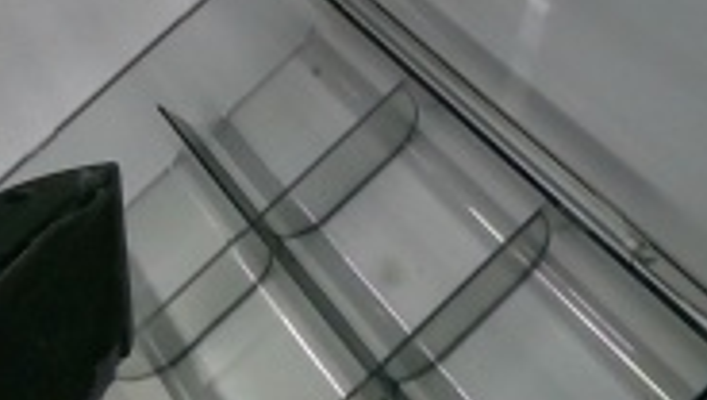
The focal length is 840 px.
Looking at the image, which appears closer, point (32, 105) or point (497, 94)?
point (497, 94)

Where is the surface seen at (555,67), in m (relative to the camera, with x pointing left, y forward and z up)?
(-0.063, 0.252, 0.041)

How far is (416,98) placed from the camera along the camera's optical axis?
25.4 centimetres

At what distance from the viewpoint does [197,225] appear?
0.282 m

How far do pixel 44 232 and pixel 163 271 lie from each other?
211mm

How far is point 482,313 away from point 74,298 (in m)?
0.163

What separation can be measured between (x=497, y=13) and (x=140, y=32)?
0.143 meters

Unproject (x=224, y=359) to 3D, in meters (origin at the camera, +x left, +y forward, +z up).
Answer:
(0.037, 0.257, -0.047)

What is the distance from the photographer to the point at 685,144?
0.744 ft

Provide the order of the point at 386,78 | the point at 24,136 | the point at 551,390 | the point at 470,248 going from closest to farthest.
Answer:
the point at 551,390 → the point at 470,248 → the point at 386,78 → the point at 24,136

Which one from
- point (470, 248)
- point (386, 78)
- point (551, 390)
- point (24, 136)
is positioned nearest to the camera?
point (551, 390)

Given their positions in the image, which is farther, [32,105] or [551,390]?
[32,105]

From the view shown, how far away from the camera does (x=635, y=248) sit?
0.222 meters

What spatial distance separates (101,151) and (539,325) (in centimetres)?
14.5

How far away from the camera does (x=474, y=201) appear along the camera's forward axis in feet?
0.799

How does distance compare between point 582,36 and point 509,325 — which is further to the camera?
point 582,36

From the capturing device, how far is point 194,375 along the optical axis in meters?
0.260

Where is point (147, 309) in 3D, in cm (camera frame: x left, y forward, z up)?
(6.4, 27.6, -3.4)

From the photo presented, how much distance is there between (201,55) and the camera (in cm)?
26.8

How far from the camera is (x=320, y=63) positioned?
286 mm

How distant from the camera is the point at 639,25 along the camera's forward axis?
0.806 feet

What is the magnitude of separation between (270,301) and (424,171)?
61mm
